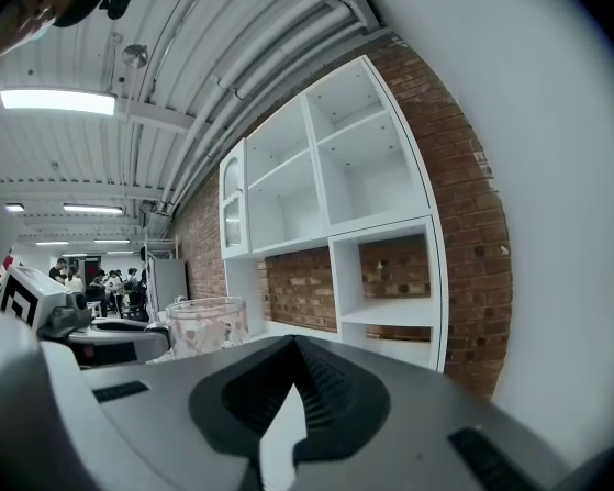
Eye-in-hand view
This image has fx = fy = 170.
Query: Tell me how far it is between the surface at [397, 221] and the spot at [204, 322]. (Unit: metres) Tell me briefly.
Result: Estimated: 0.44 m.
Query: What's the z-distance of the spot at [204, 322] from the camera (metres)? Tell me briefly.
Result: 0.12 m from the camera.
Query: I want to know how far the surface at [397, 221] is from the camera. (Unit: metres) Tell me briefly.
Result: Estimated at 0.39 m.
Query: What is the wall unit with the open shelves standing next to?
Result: It is standing next to a brick wall.
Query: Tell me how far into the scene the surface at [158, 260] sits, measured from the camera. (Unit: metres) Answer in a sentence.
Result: The camera is 2.08 m from the surface at [158, 260].
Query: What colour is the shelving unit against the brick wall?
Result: The shelving unit is white.
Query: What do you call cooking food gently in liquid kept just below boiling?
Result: Simmering.
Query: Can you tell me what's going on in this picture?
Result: It's a wide-angle view past a gripper of an empty white shelving unit against a brick wall, with a clear patterned container nearby and people in the background of a large room with a white ceiling.
